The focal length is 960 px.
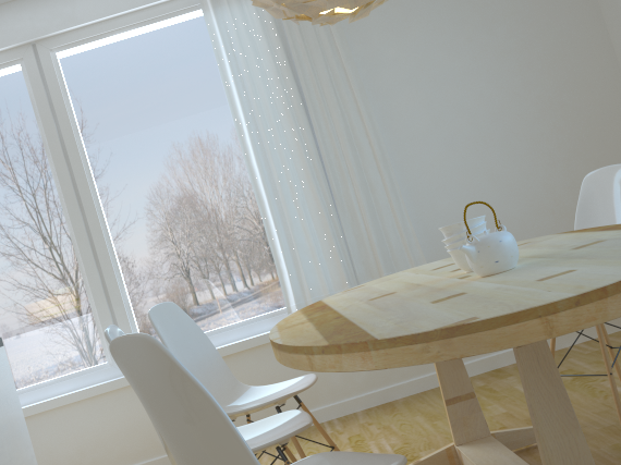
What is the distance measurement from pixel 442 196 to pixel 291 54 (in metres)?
1.13

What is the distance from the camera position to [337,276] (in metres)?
5.14

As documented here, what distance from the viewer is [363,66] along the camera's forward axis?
531 centimetres

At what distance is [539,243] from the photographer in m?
3.36

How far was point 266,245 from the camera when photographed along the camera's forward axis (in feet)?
17.5

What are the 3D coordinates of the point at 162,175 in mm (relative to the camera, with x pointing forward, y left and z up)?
(5319, 822, 315)

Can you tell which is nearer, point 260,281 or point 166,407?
point 166,407

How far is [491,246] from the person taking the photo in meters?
2.72

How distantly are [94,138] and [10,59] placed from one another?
0.65 meters

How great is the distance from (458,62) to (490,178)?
660 mm

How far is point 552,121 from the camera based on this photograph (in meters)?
5.36

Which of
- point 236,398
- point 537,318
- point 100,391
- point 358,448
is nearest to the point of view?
point 537,318

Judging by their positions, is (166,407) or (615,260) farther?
(615,260)

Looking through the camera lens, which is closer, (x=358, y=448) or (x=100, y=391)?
(x=358, y=448)

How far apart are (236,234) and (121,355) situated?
132 inches

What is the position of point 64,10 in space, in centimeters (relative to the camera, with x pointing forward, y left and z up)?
(521, 136, 123)

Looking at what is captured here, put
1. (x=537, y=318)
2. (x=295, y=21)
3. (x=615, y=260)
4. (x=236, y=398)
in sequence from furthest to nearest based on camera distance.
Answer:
(x=236, y=398), (x=295, y=21), (x=615, y=260), (x=537, y=318)

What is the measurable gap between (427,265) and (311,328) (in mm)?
1272

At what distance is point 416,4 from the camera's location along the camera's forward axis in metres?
5.33

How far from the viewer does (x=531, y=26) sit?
17.6 feet

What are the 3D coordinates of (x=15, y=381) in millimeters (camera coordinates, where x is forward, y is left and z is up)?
(5246, 1619, -821)

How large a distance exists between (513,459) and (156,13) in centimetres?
324

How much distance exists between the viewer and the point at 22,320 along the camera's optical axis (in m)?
5.26
